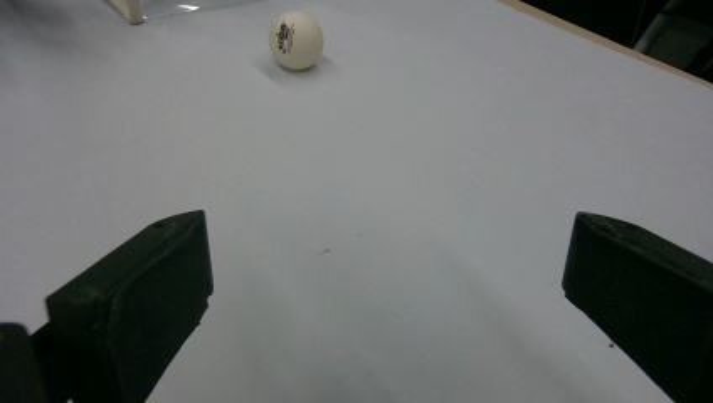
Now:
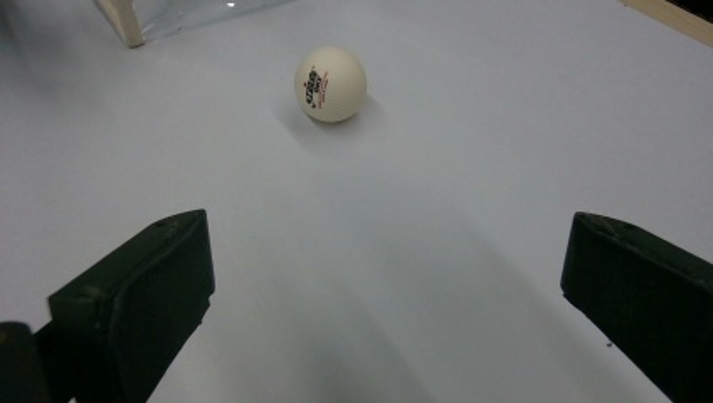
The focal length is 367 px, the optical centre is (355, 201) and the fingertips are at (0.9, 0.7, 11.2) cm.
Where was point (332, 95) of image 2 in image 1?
[298, 43]
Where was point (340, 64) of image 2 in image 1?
[303, 22]
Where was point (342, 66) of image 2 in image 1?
[304, 23]
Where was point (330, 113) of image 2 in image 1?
[297, 59]
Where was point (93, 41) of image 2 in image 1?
[98, 19]
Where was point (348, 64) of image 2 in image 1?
[309, 23]
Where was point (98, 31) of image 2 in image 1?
[103, 13]
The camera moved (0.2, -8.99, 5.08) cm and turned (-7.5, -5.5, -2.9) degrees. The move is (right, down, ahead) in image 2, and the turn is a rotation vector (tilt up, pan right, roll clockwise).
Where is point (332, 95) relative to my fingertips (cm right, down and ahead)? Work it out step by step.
Match in image 1: (298, 43)
Lens distortion: small
Corrected for the turn = (298, 43) rotated by (7.5, 5.5, 2.9) degrees = (341, -18)
Parallax in y = -18 - 95 = -113 px
Pixels from centre = -18 - 201 = -219 px
Depth = (focal length * move down - pixels from centre * move ahead) / parallax = (367 * (-8.99) - (-219) * 5.08) / (-113) = (-3299.33 - (-1112.52)) / (-113) = -2186.81 / (-113) = 19.4 cm
Right of the camera = (x - centre x) * depth / focal length = (332 - 355) * 19.4 / 367 = -1.2 cm
Down from the camera = (y - centre y) * depth / focal length = (95 - 201) * 19.4 / 367 = -5.6 cm
From the fingertips = (right, down, depth) - fingertips = (-1.2, -5.6, 19.4) - (0.9, 0.7, 11.2) = (-2.1, -6.3, 8.2) cm
If I closed now, would that point be between the fingertips? no
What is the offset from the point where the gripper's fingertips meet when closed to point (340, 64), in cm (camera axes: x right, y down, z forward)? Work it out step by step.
Match in image 1: (303, 22)
Lens distortion: small
Corrected for the turn = (303, 22) rotated by (7.5, 5.5, 2.9) degrees = (347, -42)
Parallax in y = -42 - 64 = -106 px
Pixels from centre = -42 - 201 = -243 px
Depth = (focal length * move down - pixels from centre * move ahead) / parallax = (367 * (-8.99) - (-243) * 5.08) / (-106) = (-3299.33 - (-1234.44)) / (-106) = -2064.89 / (-106) = 19.5 cm
Right of the camera = (x - centre x) * depth / focal length = (340 - 355) * 19.5 / 367 = -0.8 cm
Down from the camera = (y - centre y) * depth / focal length = (64 - 201) * 19.5 / 367 = -7.3 cm
From the fingertips = (right, down, depth) - fingertips = (-0.8, -7.3, 19.5) - (0.9, 0.7, 11.2) = (-1.7, -8.0, 8.3) cm
If I closed now, would that point be between the fingertips? no
